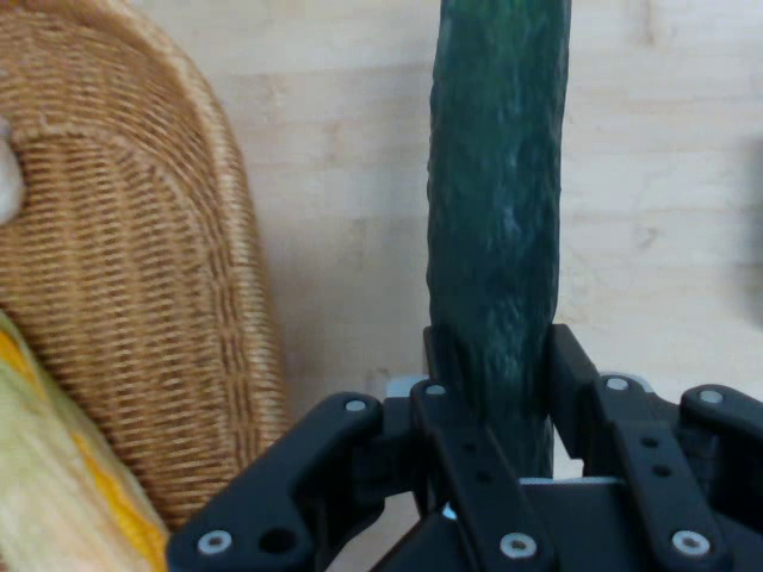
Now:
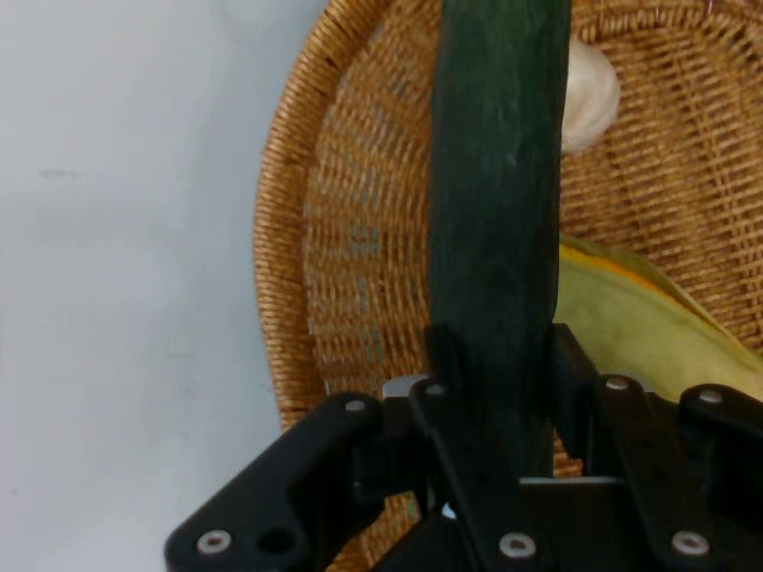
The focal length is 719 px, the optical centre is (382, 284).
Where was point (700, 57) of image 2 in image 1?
[102, 167]
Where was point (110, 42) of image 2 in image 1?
out of view
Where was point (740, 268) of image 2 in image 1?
[99, 335]
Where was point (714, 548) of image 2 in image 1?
on the gripper
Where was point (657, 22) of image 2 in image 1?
[80, 133]
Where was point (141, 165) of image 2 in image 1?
out of view
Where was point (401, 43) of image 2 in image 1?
out of view
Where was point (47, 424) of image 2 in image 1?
out of view
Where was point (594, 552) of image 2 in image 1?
on the gripper
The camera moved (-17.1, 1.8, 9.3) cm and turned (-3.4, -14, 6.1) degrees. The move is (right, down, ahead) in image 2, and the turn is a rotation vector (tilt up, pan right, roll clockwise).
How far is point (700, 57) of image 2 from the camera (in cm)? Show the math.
In image 1: (102, 167)
Lens distortion: small
With the camera's turn undone = (102, 167) rotated by (3.4, 14, -6.1) degrees = (276, 151)
Disparity in x = 276 - 700 = -424 px
Pixels from centre = 276 - 382 = -106 px
Depth = (focal length · move right - pixels from centre · move ahead) / disparity = (719 · (-17.1) - (-106) · 9.3) / (-424) = (-12294.9 - (-985.8)) / (-424) = -11309.1 / (-424) = 26.7 cm
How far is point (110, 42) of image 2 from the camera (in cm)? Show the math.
In image 1: out of view, so can't triangulate
Depth by eye ≈ 34.6 cm
